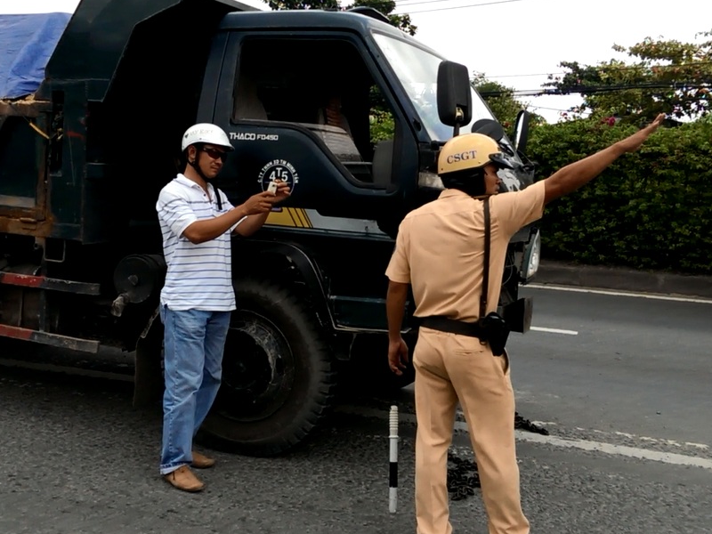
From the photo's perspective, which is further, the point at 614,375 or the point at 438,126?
the point at 614,375

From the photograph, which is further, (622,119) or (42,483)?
(622,119)

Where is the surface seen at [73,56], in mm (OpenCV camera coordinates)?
(-1538, -1145, 4906)

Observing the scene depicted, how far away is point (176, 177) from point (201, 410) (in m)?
1.25

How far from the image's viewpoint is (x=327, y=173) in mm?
4638

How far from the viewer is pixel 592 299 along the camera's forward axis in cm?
1157

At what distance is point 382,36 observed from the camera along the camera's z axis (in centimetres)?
490

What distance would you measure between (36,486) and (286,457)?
1273mm

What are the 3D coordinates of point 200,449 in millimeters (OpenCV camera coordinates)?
(-850, 1000, 4945)

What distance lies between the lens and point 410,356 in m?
5.10

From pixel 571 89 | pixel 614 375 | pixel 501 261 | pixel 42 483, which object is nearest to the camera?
pixel 501 261

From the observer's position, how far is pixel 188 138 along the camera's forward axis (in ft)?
14.2

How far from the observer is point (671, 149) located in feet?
42.3

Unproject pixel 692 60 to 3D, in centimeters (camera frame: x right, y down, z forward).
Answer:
(902, -555, 2491)

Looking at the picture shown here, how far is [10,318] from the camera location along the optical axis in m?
5.50

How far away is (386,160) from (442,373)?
53.3 inches

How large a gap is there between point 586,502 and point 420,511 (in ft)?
3.51

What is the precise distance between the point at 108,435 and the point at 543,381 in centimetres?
328

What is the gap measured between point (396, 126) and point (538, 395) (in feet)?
8.58

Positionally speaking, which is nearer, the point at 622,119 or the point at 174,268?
the point at 174,268

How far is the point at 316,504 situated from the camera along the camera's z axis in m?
4.23

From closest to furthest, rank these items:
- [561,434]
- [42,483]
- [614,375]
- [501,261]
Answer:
1. [501,261]
2. [42,483]
3. [561,434]
4. [614,375]

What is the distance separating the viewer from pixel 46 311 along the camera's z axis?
17.4 feet
